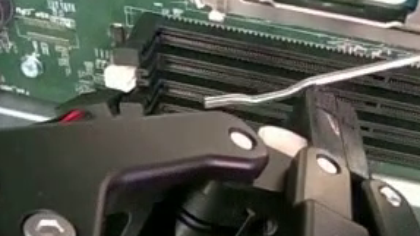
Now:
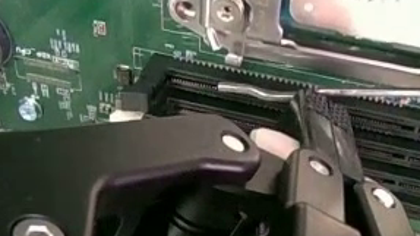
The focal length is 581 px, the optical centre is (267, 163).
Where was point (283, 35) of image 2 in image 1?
out of view
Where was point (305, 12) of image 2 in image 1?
out of view
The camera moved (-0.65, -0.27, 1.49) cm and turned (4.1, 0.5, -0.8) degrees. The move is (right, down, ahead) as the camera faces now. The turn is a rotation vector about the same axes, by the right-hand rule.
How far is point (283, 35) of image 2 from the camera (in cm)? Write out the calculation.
In image 1: out of view, so can't triangulate
Depth by eye ≈ 14.5 cm
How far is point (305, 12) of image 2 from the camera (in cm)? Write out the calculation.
In image 1: out of view, so can't triangulate
Depth by eye ≈ 13.8 cm
